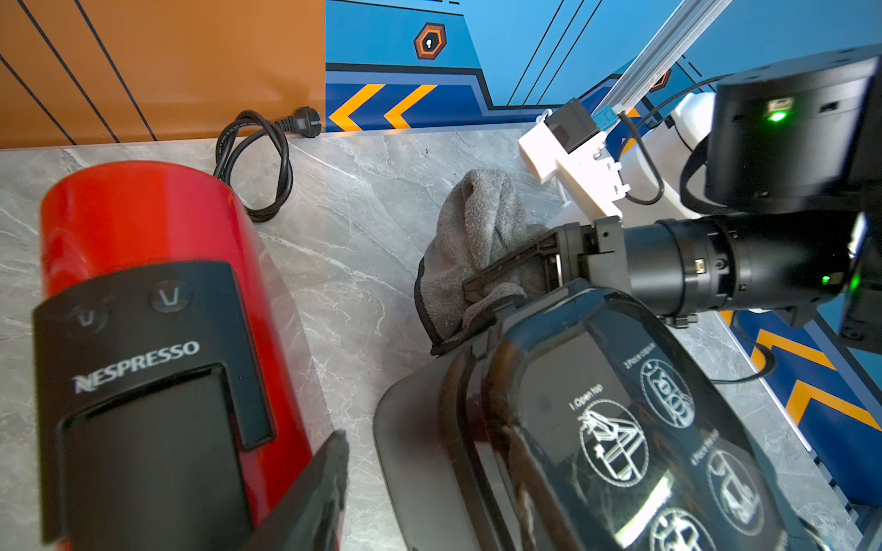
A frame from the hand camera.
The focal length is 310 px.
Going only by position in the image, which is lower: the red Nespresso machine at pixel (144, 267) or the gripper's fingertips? the gripper's fingertips
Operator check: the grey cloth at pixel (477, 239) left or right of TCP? right
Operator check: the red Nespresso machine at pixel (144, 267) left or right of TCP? left
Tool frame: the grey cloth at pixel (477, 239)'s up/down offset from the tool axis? 0.7 cm up
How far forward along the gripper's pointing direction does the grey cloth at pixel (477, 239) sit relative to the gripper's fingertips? 14.5 cm
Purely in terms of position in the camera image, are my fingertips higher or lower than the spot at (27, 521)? higher
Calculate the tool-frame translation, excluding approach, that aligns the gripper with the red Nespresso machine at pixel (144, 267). 10.7 cm left and 3.7 cm up
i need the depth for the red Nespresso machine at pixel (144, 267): 11.5 cm
